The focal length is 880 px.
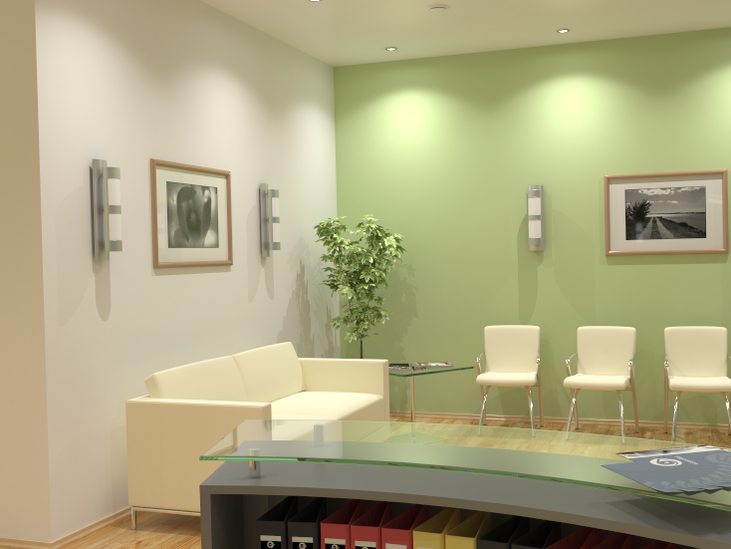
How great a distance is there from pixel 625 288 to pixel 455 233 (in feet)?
5.23

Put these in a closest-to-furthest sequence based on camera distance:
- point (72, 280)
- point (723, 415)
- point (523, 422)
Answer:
point (72, 280) → point (723, 415) → point (523, 422)

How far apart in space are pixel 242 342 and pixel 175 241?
3.82 ft

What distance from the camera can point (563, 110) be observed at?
7.75 meters

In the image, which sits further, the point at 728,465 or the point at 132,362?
the point at 132,362

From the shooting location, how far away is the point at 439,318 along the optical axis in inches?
323

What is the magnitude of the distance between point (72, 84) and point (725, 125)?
17.0 feet

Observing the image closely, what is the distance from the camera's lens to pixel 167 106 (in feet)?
19.1

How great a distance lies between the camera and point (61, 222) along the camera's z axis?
15.9 feet

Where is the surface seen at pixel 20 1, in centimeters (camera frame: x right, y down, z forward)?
(-183, -144, 470)

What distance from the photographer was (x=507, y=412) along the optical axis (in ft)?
26.2

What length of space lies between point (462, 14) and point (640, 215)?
2.34 meters

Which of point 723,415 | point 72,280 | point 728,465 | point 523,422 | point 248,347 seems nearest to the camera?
point 728,465

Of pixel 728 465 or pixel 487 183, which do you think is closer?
pixel 728 465

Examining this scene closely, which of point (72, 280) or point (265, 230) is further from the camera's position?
point (265, 230)

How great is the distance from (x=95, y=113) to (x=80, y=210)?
0.59 metres

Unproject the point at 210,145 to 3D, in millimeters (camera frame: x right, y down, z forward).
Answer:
(-1106, -919, 6331)

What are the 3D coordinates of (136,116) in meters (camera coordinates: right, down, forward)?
(-1.42, -0.98, 5.50)

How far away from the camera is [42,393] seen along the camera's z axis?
15.5 feet

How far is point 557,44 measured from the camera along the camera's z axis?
25.4 feet

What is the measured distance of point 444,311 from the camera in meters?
8.18

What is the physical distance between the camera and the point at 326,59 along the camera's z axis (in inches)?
321

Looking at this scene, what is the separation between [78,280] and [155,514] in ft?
4.95
